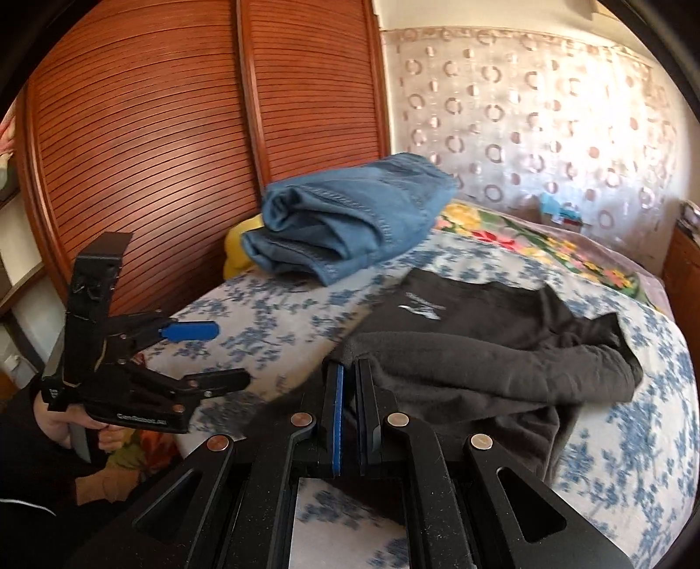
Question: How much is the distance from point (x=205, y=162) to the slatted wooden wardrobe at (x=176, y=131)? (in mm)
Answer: About 145 millimetres apart.

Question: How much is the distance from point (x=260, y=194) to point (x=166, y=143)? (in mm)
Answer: About 382 millimetres apart.

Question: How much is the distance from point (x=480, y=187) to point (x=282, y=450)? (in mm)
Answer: About 2201 millimetres apart.

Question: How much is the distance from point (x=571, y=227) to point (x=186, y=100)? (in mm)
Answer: About 2064 millimetres apart.

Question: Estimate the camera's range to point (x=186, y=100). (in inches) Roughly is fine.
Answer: Point (x=186, y=100) sits about 20 inches away.

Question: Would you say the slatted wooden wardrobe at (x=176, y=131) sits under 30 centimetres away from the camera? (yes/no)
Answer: no

